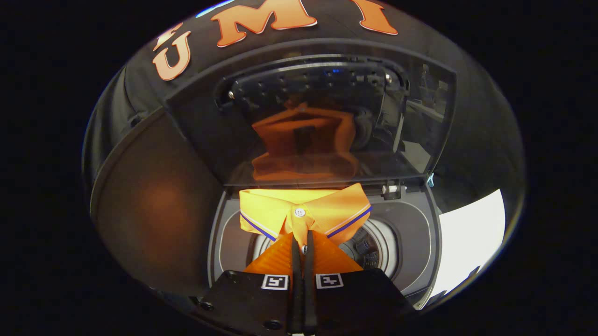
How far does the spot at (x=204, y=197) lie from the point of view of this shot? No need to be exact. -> 25 centimeters.
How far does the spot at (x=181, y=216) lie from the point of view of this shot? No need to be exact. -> 18 centimeters.
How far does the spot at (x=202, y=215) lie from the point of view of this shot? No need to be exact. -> 23 centimeters.
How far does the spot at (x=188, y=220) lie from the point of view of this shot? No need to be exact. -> 19 centimeters.
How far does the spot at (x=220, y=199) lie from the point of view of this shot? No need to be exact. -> 28 centimeters.
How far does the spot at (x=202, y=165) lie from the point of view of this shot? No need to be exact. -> 25 centimeters.
